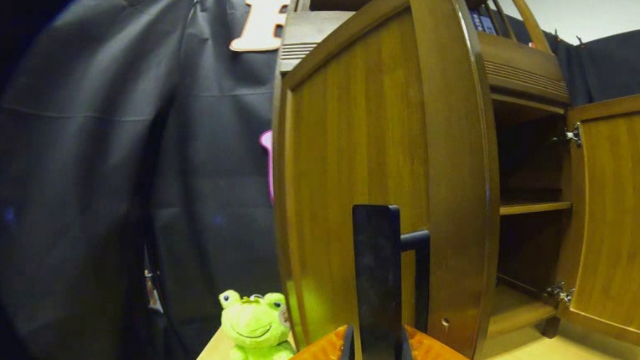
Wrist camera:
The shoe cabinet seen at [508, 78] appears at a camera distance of 0.329 m.
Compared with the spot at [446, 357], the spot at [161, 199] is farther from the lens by 0.490 m.
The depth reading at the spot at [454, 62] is 0.106 m.
